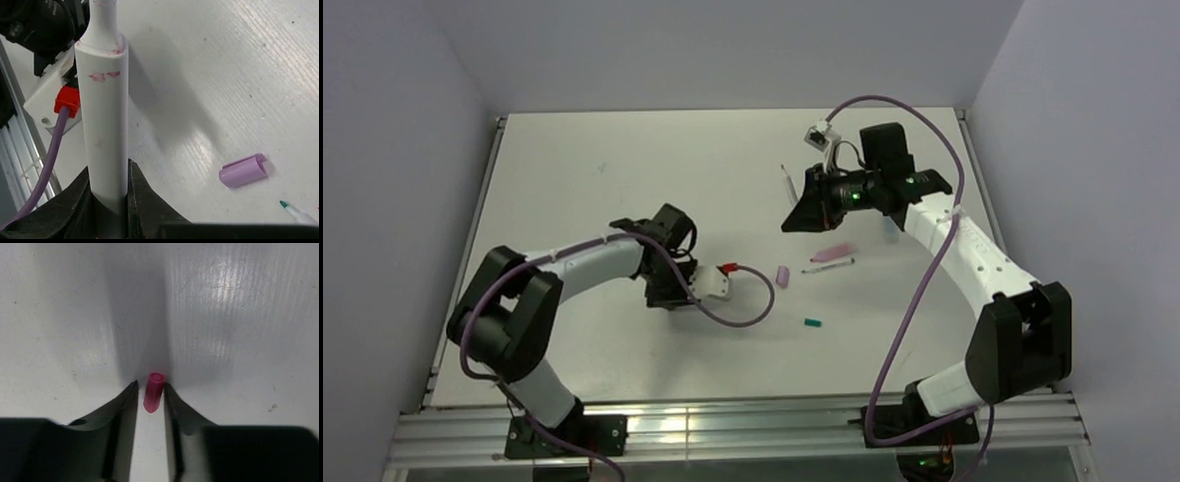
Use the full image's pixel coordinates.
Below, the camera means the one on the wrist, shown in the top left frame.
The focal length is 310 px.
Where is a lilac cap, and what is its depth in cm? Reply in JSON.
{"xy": [242, 170], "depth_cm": 29.0}
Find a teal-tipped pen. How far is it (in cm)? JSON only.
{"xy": [292, 210], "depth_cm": 27.5}
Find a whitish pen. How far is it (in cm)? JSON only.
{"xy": [102, 108], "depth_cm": 8.0}
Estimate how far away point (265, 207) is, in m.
0.29
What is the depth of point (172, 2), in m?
0.37
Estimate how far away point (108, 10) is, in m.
0.07
